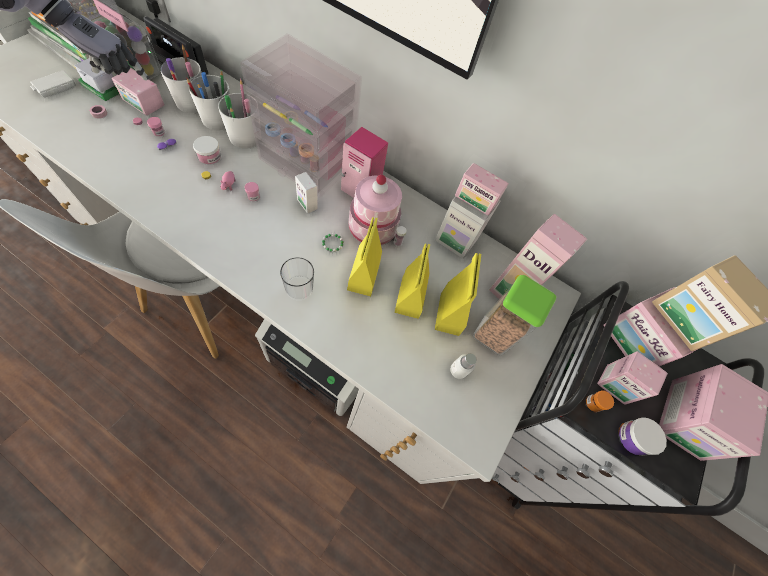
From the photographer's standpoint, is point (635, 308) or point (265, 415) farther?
point (265, 415)

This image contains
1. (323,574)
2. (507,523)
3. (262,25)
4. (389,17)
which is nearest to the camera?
(389,17)

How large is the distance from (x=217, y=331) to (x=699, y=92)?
1.699 m

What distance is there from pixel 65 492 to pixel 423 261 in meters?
1.487

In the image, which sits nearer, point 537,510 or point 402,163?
point 402,163

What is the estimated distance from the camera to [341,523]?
1431 mm

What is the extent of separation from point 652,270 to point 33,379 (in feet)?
6.946

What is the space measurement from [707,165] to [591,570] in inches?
58.32

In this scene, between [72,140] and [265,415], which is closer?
[72,140]

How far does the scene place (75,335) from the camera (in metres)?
1.608

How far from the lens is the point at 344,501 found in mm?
1464

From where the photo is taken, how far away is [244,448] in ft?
4.923

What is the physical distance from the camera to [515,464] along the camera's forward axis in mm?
1212

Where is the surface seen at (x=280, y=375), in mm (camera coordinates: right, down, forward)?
(-432, 365, 1644)

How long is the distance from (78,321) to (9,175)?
3.010 feet

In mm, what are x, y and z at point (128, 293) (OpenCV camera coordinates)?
(-1114, 24, 1718)

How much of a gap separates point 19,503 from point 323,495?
3.336ft

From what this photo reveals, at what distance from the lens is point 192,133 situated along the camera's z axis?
1223 millimetres

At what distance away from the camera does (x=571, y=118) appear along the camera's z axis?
2.722 feet

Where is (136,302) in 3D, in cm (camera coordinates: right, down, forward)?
(-107.0, 6.3, 170.5)

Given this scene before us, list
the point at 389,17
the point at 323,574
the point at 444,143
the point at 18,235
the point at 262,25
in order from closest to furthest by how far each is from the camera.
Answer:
the point at 389,17, the point at 444,143, the point at 262,25, the point at 323,574, the point at 18,235

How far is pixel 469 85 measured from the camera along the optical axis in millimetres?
908

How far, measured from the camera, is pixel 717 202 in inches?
30.83
